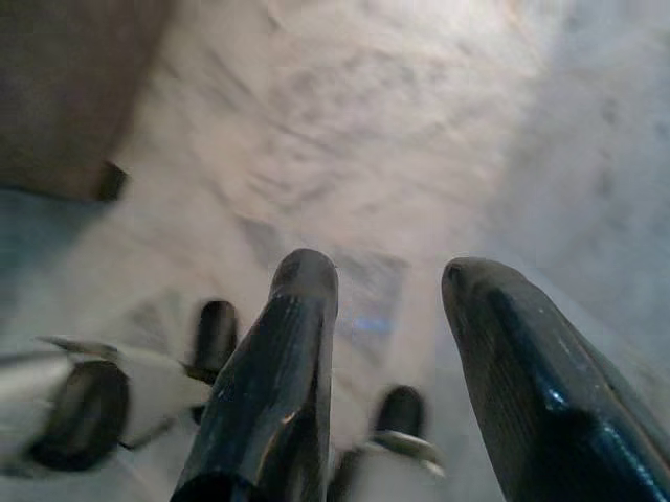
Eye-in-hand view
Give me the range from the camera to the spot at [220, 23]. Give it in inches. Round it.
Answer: 30
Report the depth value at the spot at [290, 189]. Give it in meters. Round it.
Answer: 0.68
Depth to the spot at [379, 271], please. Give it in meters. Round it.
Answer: 0.64
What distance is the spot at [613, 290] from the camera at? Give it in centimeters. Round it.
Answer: 58
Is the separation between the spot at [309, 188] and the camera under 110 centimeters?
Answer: Yes
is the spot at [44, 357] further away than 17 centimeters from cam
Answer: Yes
